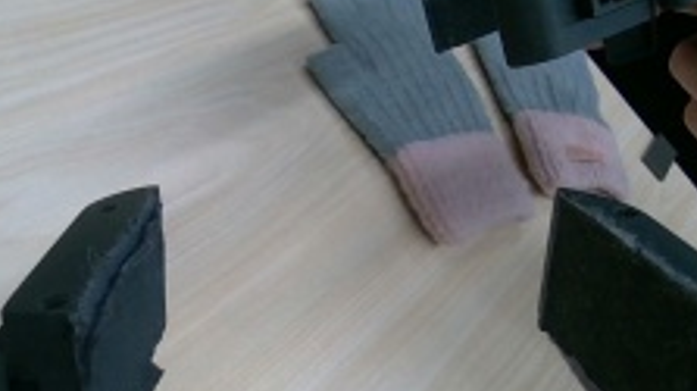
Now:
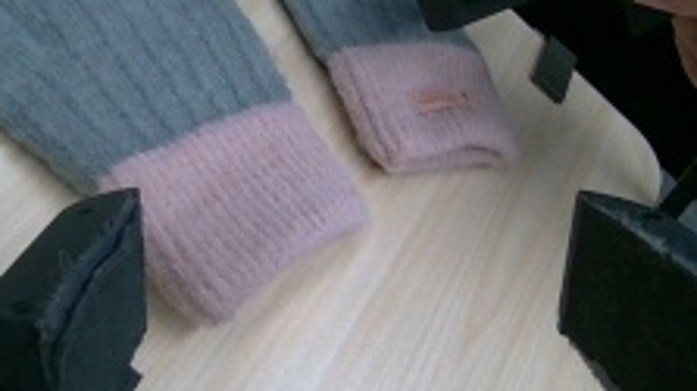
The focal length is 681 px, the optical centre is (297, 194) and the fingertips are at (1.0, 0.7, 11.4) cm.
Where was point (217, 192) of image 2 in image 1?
[457, 172]
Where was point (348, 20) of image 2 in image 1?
[528, 92]
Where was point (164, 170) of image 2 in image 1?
[429, 153]
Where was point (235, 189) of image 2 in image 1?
[466, 174]
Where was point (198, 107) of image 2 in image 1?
[445, 124]
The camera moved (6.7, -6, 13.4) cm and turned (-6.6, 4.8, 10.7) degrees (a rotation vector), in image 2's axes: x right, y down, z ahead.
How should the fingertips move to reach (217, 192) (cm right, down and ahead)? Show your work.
In image 1: (457, 172)
Lens distortion: small
Without the rotation = (457, 172) rotated by (6.6, -4.8, -10.7) degrees = (386, 70)
Parallax in x = 386 - 217 = 169 px
Pixels from centre = 386 - 297 = 89 px
Depth = (focal length * move right - pixels from centre * move ahead) / parallax = (681 * 6.7 - 89 * 13.4) / 169 = (4562.7 - 1192.6) / 169 = 3370.1 / 169 = 19.9 cm
Right of the camera = (x - centre x) * depth / focal length = (217 - 297) * 19.9 / 681 = -2.3 cm
Down from the camera = (y - centre y) * depth / focal length = (192 - 194) * 19.9 / 681 = -0.1 cm
Offset = (right, down, depth) - fingertips = (-2.3, -0.1, 19.9) - (1.0, 0.7, 11.4) = (-3.3, -0.8, 8.5) cm
Between the fingers? no
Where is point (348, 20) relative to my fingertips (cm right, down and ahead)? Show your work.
In image 1: (528, 92)
Lens distortion: small
Without the rotation = (528, 92) rotated by (6.6, -4.8, -10.7) degrees = (442, -23)
Parallax in x = 442 - 348 = 94 px
Pixels from centre = 442 - 297 = 145 px
Depth = (focal length * move right - pixels from centre * move ahead) / parallax = (681 * 6.7 - 145 * 13.4) / 94 = (4562.7 - 1943) / 94 = 2619.7 / 94 = 27.9 cm
Right of the camera = (x - centre x) * depth / focal length = (348 - 297) * 27.9 / 681 = 2.1 cm
Down from the camera = (y - centre y) * depth / focal length = (20 - 194) * 27.9 / 681 = -7.1 cm
Offset = (right, down, depth) - fingertips = (2.1, -7.1, 27.9) - (1.0, 0.7, 11.4) = (1.1, -7.8, 16.5) cm
Between the fingers? no
